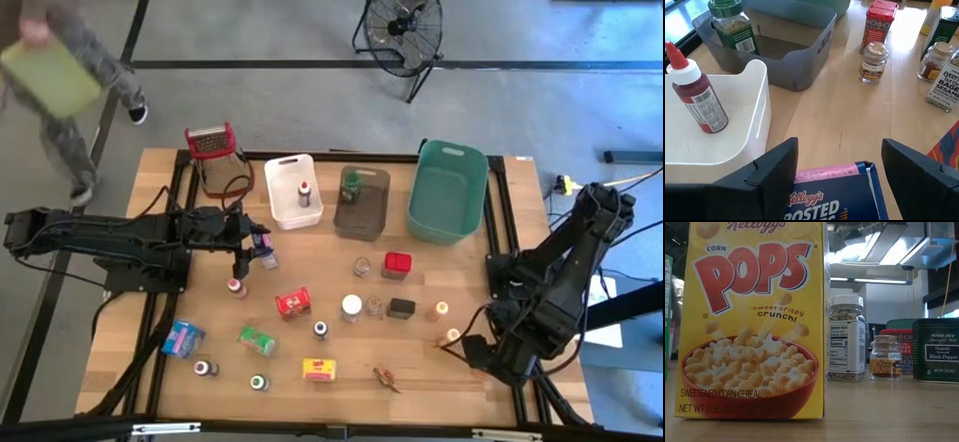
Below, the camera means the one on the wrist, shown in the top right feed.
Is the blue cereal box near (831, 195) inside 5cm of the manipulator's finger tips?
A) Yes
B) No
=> A)
